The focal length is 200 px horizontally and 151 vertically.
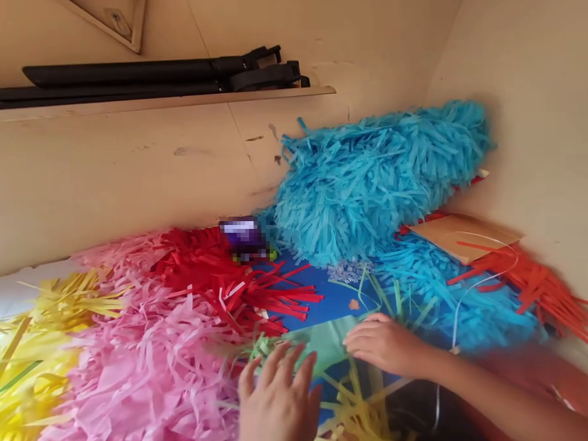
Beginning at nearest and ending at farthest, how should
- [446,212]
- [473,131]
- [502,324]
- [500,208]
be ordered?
1. [502,324]
2. [473,131]
3. [500,208]
4. [446,212]

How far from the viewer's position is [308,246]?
0.50 m

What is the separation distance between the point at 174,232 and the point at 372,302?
538 millimetres

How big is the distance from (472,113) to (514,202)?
0.28 m

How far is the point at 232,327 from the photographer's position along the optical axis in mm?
384

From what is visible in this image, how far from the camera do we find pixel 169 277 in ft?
1.57

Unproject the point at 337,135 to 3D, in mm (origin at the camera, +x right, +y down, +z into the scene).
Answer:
(96, -243, 429)

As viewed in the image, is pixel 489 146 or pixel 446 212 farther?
pixel 446 212

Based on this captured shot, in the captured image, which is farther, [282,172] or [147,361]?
[282,172]

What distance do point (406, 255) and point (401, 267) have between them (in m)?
0.04

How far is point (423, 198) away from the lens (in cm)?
41.0

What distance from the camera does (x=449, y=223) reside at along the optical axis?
51.6 centimetres

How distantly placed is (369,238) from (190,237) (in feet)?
1.54

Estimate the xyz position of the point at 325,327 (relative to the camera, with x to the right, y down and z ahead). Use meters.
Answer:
(0.062, 0.272, 0.384)

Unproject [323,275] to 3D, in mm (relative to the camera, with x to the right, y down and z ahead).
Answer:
(70, 169, 469)

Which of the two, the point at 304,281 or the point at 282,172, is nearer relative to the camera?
the point at 304,281

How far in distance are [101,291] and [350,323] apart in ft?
1.72

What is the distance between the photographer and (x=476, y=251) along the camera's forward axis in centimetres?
40.7

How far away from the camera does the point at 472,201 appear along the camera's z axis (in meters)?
0.47

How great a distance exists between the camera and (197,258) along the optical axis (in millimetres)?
478

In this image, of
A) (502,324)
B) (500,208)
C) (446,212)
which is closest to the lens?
(502,324)

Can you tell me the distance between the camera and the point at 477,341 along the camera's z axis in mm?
314

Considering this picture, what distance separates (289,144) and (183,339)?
0.53 m
